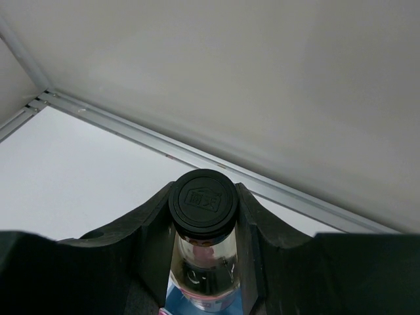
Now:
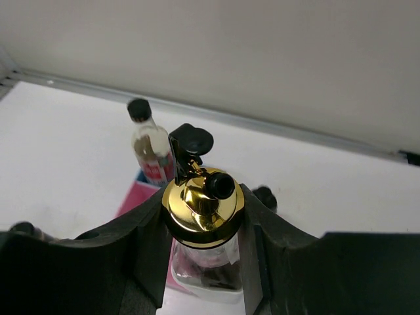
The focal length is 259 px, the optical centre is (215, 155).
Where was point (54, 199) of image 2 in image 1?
hidden
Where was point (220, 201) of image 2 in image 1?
moved
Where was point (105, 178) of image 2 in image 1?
hidden
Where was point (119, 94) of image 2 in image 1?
[158, 139]
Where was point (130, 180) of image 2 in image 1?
hidden
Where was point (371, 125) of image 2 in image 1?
out of view
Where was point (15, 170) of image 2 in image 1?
hidden
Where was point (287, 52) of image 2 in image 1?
out of view
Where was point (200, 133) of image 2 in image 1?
moved
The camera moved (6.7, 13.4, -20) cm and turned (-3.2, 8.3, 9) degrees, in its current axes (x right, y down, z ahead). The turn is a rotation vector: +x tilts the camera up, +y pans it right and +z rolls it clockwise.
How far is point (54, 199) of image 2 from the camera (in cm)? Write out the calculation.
Same point in image 1: hidden, so can't triangulate
Depth by eye ≈ 54.5 cm
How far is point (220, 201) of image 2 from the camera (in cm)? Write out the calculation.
Same point in image 1: it moved, so can't triangulate
Depth by eye ≈ 11.5 cm
